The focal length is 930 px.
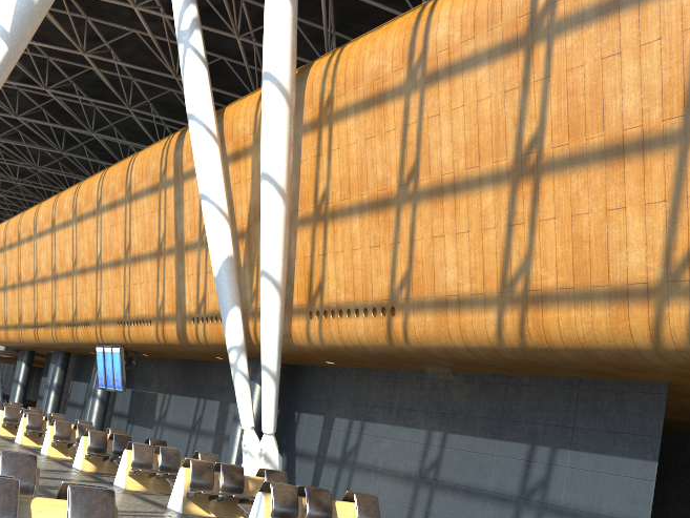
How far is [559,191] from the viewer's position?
11.2 meters

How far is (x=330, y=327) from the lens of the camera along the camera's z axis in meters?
16.1

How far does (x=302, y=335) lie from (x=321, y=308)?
0.93 meters

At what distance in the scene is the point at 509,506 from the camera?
45.0ft

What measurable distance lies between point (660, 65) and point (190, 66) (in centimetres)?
1192

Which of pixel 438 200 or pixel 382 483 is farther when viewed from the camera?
pixel 382 483

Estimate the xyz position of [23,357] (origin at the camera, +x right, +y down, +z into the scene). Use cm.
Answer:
(-1402, 438, 4158)

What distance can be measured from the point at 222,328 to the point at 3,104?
3606cm

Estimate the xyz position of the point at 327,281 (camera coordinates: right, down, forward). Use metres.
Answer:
(-0.30, 0.39, 16.16)

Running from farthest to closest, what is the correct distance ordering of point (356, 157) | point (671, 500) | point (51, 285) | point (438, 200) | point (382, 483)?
point (51, 285) > point (671, 500) > point (382, 483) > point (356, 157) > point (438, 200)

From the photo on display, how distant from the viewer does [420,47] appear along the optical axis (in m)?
13.7

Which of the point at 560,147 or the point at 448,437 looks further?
the point at 448,437

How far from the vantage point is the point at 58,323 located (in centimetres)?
3231

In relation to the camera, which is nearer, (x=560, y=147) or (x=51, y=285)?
(x=560, y=147)

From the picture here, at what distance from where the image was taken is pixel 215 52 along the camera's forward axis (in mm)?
43988

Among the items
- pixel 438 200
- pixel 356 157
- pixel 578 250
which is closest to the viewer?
pixel 578 250

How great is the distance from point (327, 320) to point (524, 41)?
636cm

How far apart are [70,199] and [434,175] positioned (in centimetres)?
1982

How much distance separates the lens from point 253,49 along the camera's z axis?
4305 centimetres

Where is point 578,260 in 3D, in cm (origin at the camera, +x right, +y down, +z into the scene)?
(277, 1, 1089)

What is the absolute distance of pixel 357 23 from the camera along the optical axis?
38.5 meters

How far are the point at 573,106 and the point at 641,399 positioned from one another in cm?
403

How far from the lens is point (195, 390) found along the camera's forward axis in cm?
2560
